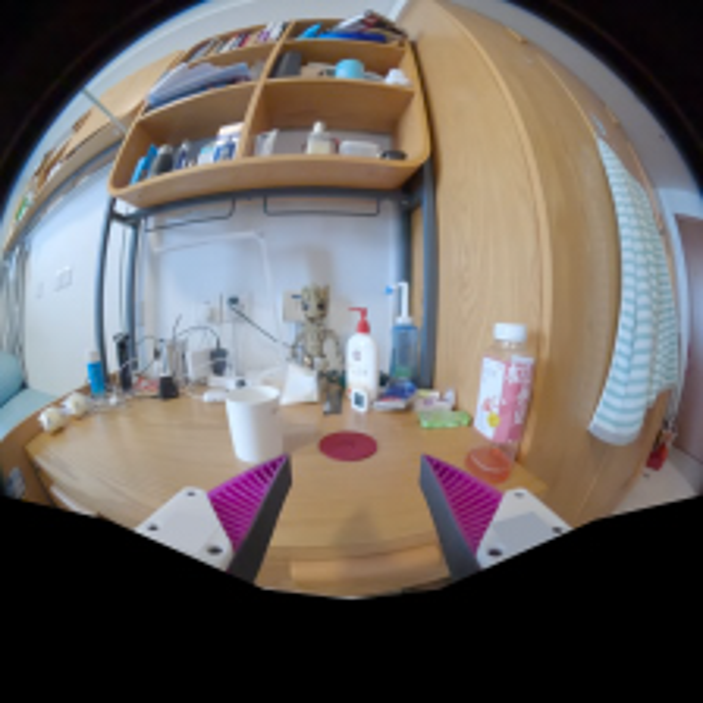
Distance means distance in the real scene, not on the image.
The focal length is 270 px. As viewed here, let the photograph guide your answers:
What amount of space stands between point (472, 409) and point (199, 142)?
874 millimetres

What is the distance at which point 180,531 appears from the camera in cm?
6.4

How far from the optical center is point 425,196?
546mm

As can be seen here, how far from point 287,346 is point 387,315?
0.298 m

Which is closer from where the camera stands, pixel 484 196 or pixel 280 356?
pixel 484 196

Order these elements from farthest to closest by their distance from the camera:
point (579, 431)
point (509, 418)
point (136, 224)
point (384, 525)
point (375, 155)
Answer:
point (136, 224), point (375, 155), point (579, 431), point (509, 418), point (384, 525)

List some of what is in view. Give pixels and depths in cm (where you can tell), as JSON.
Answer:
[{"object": "wooden desk", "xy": [189, 466], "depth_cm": 29.9}, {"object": "wooden shelf", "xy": [268, 120]}, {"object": "pink label", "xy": [500, 393], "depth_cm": 26.3}, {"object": "round dark-red coaster", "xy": [346, 447], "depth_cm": 38.9}, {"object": "striped towel", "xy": [651, 299]}, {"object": "white cup", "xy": [252, 428], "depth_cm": 32.0}]

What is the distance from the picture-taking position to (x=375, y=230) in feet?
2.430

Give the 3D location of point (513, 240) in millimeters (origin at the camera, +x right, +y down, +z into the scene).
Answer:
(236, -163, 330)

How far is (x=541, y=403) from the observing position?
300 millimetres

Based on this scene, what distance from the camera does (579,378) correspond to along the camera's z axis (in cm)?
30.6

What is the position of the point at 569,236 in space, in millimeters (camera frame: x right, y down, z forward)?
(303, -159, 264)

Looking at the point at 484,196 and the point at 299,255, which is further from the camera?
the point at 299,255

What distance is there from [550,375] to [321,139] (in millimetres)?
601

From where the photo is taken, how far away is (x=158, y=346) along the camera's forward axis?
0.681 metres

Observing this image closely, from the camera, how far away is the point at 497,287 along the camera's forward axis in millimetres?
382

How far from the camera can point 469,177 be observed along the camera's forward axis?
1.334 ft

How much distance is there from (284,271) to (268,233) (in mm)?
121
